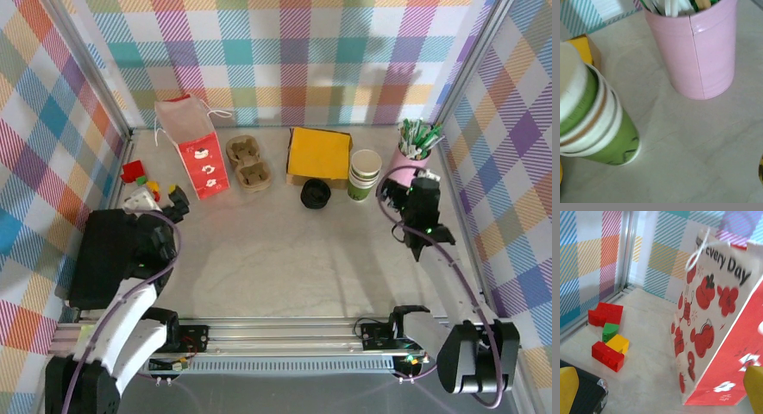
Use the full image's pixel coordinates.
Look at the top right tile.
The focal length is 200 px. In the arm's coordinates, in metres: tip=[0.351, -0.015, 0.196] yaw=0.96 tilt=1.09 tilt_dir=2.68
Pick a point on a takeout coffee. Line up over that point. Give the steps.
Takeout coffee: pixel (572, 113)
Where the gripper would land: (700, 201)
Error right in the image ≈ -0.079 m
Error up in the image ≈ 0.051 m
Image right, in the arm's axes = (cos(yaw), sin(yaw)) = (cos(0.96), sin(0.96)) = (0.574, 0.819)
Image up, in the arm's axes = (-sin(yaw), cos(yaw)) = (-0.819, 0.574)
Move = error right × image right + error up × image up = -0.079 × (0.574, 0.819) + 0.051 × (-0.819, 0.574) = (-0.087, -0.035) m
Target = tip + move = (0.351, -0.015) + (-0.087, -0.035) = (0.264, -0.050) m
Distance to move = √((-0.087)² + (-0.035)²) = 0.094 m
Lined up to begin with (within 0.02 m)? 0.094 ≥ 0.02, so no
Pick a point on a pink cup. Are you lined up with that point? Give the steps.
Pink cup: pixel (701, 47)
Where the gripper would land: (700, 201)
Error right in the image ≈ 0.029 m
Error up in the image ≈ 0.134 m
Image right, in the arm's axes = (cos(yaw), sin(yaw)) = (cos(0.96), sin(0.96)) = (0.574, 0.819)
Image up, in the arm's axes = (-sin(yaw), cos(yaw)) = (-0.819, 0.574)
Move = error right × image right + error up × image up = 0.029 × (0.574, 0.819) + 0.134 × (-0.819, 0.574) = (-0.093, 0.101) m
Target = tip + move = (0.351, -0.015) + (-0.093, 0.101) = (0.258, 0.086) m
Distance to move = √((-0.093)² + 0.101²) = 0.137 m
Lined up (within 0.02 m)? 0.137 ≥ 0.02, so no
